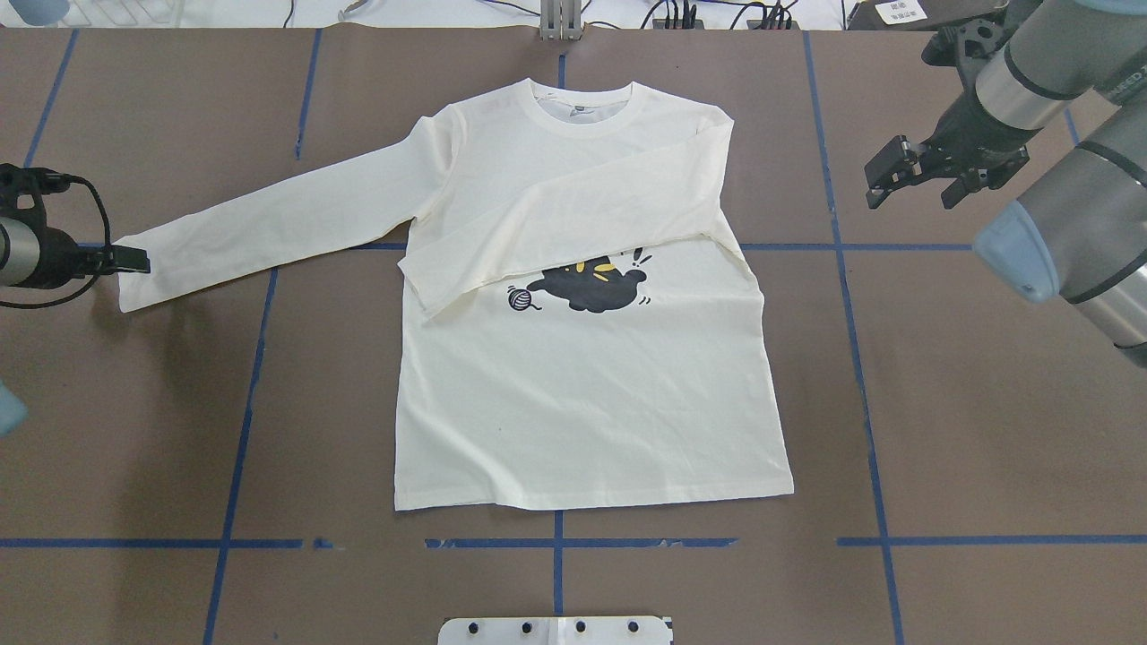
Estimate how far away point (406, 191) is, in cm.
92.6
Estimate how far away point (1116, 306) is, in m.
0.475
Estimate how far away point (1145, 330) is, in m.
0.470
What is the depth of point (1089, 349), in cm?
85.5
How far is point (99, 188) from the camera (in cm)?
92.4
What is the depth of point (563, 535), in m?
0.760
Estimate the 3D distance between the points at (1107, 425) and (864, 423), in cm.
32.0
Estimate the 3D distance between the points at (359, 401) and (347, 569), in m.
0.204
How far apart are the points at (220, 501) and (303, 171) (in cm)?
47.5
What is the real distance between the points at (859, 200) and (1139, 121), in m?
0.478
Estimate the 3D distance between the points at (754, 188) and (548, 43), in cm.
41.3
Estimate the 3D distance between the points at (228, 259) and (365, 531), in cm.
43.3
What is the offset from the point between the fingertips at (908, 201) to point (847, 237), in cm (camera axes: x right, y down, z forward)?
0.4, 1.9, 17.5
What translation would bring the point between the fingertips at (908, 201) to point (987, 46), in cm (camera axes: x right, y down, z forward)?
0.4, -12.1, -13.5
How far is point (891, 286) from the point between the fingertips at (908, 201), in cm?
18.6
